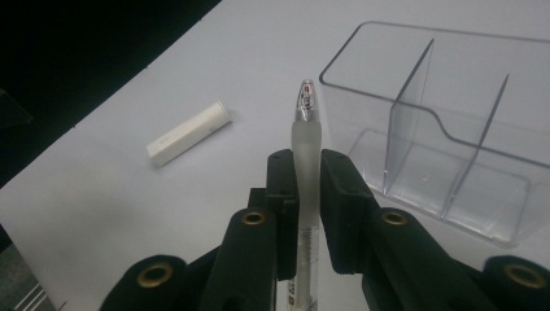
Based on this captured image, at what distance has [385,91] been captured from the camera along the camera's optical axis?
0.633 feet

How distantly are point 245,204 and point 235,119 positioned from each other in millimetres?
105

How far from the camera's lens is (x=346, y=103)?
15.5 cm

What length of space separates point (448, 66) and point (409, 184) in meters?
0.076

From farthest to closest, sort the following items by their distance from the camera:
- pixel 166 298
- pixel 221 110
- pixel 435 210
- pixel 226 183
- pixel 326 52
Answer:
pixel 326 52
pixel 221 110
pixel 226 183
pixel 435 210
pixel 166 298

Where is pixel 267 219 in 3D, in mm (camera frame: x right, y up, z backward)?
(-2, -15, -67)

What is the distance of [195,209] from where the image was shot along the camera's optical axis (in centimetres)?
25.2

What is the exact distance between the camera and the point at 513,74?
151 mm

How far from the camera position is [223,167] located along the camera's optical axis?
0.891 feet

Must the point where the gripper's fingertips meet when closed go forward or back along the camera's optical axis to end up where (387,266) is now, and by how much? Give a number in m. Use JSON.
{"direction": "back", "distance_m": 0.054}

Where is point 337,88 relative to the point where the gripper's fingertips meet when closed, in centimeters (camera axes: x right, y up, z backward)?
(2.5, 4.2, -3.8)

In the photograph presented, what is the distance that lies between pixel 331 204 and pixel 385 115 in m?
0.086

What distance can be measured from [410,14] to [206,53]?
27.0 cm

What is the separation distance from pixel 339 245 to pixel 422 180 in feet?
0.396

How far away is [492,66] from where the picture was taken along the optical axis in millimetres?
154

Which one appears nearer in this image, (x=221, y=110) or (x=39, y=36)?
(x=221, y=110)

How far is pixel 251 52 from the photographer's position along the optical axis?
37.7 centimetres

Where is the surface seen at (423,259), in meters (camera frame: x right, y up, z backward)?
(0.029, -0.020, -0.055)

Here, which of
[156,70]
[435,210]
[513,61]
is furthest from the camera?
[156,70]

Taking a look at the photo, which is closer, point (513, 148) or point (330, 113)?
point (330, 113)

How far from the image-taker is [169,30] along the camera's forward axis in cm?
56.5

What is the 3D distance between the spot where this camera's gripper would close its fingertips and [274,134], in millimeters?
171

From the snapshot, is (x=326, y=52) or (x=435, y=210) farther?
(x=326, y=52)

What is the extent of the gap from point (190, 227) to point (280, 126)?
12.8cm

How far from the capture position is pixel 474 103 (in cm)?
17.7

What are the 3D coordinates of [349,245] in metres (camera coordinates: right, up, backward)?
(0.020, -0.024, -0.076)

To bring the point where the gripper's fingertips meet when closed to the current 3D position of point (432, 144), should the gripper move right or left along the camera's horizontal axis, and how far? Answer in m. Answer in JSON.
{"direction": "right", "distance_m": 0.071}
